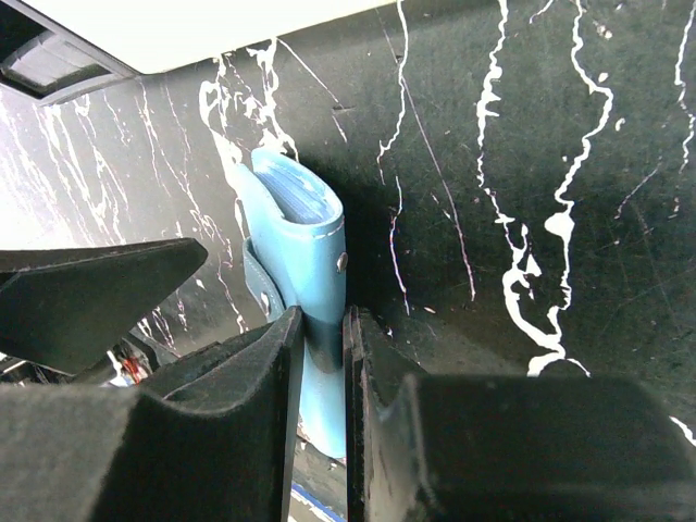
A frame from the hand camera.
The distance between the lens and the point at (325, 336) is 5.5 in.
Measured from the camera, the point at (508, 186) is 4.6 in away.
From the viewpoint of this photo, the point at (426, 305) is 6.1 in away.
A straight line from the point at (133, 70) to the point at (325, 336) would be 4.5 in long.
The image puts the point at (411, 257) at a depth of 5.9 in.
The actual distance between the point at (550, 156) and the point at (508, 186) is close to 0.5 in.
